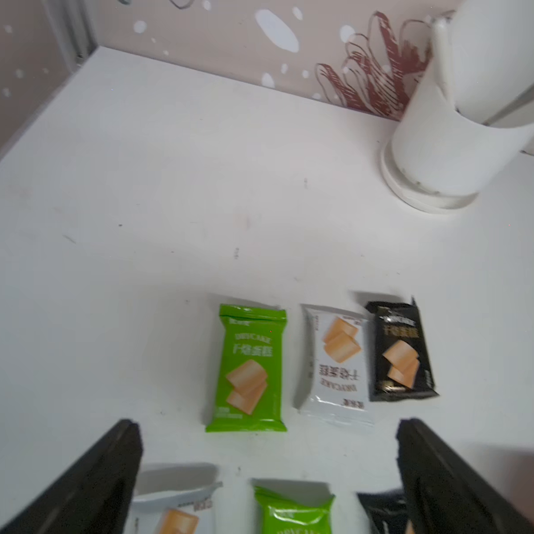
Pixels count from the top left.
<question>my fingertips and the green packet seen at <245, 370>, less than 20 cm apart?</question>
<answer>yes</answer>
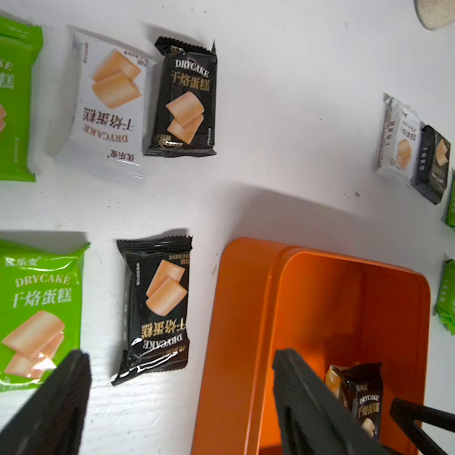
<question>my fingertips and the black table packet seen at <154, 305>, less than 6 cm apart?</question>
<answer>no</answer>
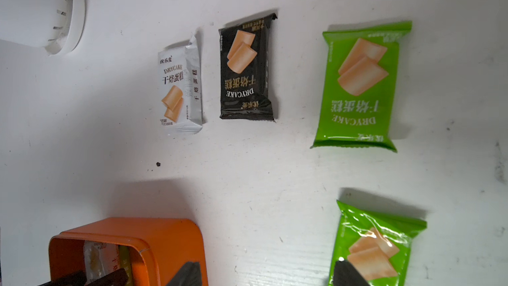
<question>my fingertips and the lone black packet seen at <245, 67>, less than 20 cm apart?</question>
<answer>yes</answer>
